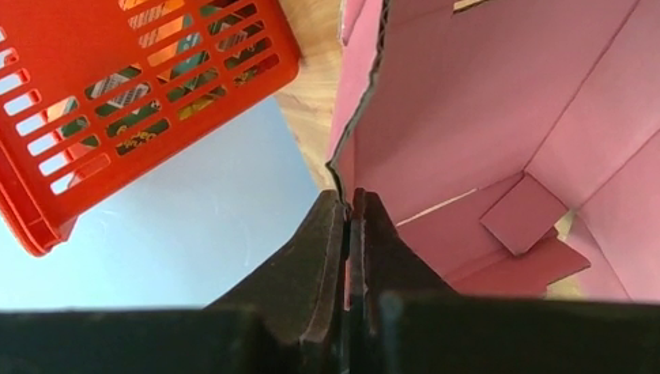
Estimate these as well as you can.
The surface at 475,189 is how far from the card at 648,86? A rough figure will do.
0.08 metres
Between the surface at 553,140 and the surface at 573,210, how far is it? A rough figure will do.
0.03 metres
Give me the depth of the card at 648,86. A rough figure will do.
0.15 metres
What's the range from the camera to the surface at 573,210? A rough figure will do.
0.21 metres
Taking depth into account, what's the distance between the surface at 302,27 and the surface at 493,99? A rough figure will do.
0.30 metres
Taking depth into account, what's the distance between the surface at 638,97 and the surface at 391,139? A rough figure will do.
0.07 metres
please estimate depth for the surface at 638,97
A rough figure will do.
0.16 metres
